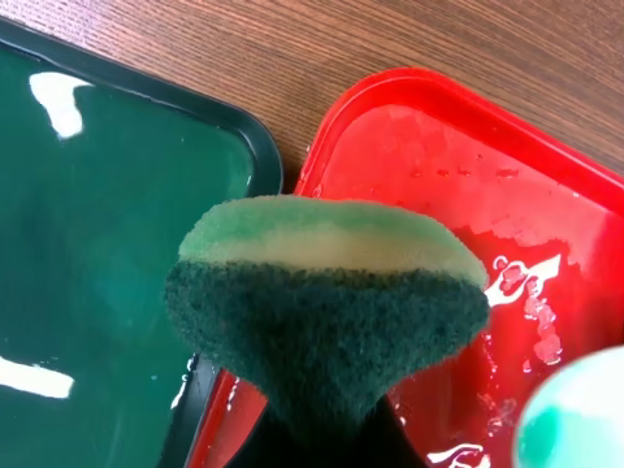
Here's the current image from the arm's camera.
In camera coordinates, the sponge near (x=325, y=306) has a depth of 6 centimeters.
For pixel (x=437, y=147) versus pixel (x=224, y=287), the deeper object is pixel (x=437, y=147).
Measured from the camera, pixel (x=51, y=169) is 18 centimeters away.
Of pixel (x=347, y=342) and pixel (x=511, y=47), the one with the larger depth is pixel (x=511, y=47).
